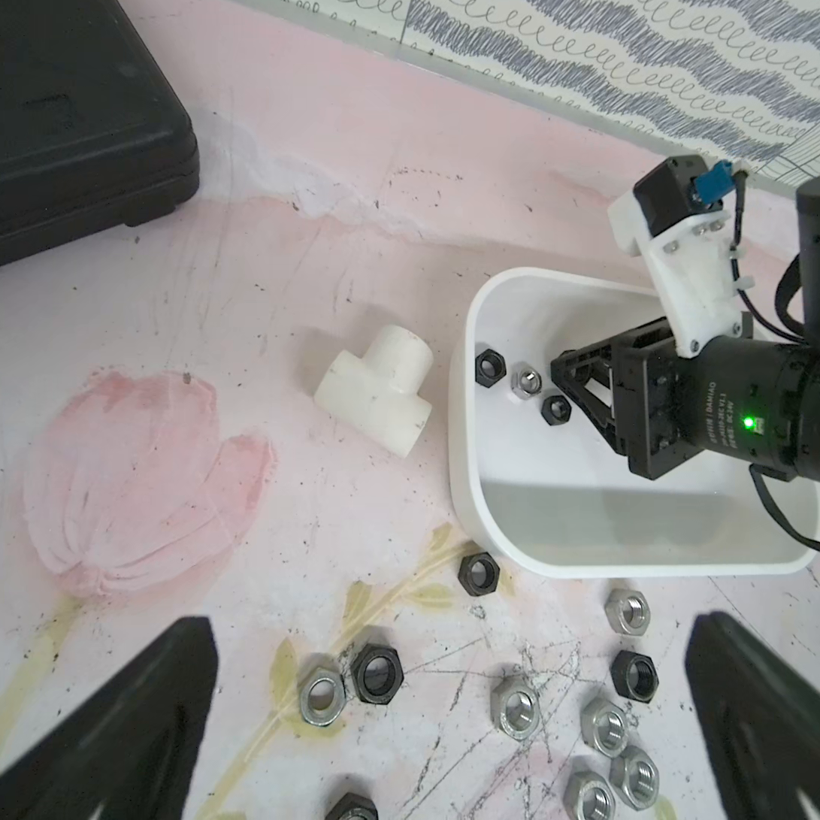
What's the approach distance from the fingertips to the white T-shaped pipe fitting at 376,386 in m? -> 0.187 metres
Relative to the gripper, how far over to the left or right is the white T-shaped pipe fitting at 376,386 in m? -> left by 0.044 metres
